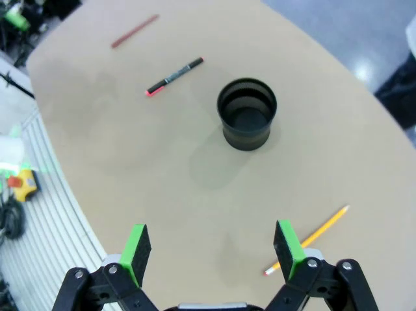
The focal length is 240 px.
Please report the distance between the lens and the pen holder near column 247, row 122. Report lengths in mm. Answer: 403
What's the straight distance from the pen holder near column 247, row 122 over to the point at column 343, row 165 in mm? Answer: 188
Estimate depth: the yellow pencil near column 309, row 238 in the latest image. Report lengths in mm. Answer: 347
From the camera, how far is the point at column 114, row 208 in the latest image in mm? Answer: 414
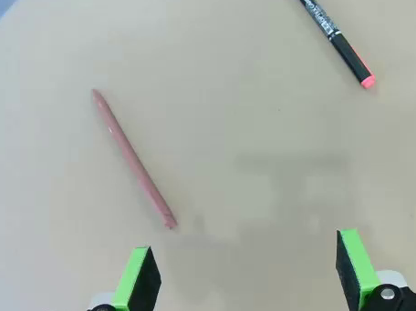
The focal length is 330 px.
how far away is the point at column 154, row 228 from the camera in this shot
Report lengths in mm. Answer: 267
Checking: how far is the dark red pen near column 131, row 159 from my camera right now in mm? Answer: 275
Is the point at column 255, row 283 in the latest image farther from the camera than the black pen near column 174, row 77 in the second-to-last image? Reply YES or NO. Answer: NO
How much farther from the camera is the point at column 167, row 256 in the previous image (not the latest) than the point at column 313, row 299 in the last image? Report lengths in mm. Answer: 153
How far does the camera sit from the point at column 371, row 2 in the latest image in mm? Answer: 238
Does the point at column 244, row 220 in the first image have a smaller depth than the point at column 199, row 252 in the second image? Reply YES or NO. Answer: NO
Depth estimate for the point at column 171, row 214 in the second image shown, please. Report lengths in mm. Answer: 265
